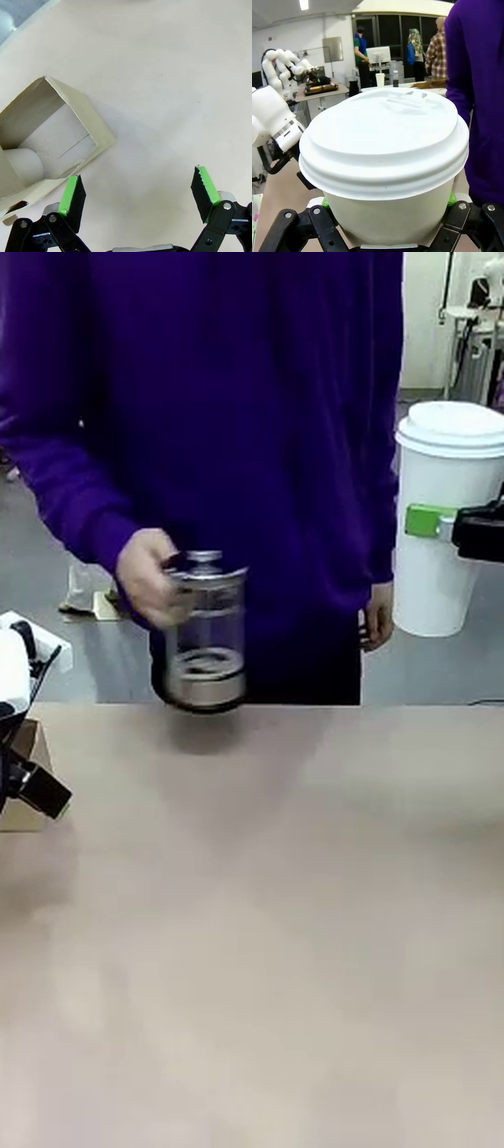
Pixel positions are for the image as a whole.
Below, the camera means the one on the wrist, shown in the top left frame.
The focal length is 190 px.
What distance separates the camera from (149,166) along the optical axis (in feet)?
0.786

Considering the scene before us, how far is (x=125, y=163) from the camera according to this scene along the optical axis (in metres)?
0.245

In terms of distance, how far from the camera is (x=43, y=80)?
0.175m

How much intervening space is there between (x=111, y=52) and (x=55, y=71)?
0.090m

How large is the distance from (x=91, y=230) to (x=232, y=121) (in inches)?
9.79

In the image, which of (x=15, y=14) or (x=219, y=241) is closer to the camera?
(x=219, y=241)

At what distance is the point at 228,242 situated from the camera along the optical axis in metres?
0.213

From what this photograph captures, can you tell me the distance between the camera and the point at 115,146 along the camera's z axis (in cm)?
24.8

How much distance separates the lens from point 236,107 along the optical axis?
0.224 meters

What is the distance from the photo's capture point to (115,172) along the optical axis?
0.809 ft

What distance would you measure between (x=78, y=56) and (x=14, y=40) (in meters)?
0.149

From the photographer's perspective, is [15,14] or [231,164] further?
[15,14]

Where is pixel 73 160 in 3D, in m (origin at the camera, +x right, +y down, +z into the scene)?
(-0.074, 0.049, 0.256)

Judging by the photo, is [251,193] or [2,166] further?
[251,193]

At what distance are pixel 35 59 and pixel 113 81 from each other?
0.468 ft

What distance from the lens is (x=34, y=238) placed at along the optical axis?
0.083 meters

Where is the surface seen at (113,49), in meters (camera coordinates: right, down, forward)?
(-0.018, -0.109, 0.255)
